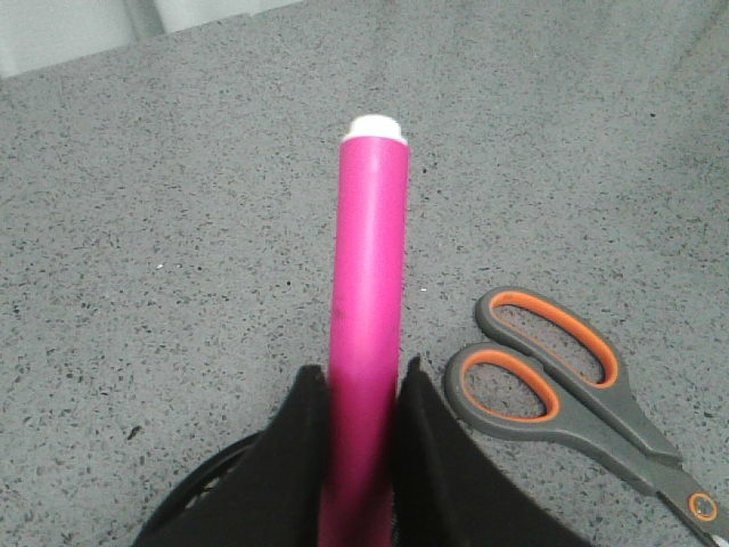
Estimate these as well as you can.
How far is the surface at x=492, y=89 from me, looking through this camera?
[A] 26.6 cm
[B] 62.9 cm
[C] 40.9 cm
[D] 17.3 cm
C

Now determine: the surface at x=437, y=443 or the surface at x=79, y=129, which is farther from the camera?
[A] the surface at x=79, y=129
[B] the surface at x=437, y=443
A

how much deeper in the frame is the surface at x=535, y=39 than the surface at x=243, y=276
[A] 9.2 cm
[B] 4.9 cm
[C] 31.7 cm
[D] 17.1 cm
D

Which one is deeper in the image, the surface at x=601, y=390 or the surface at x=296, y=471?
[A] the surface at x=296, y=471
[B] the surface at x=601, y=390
B

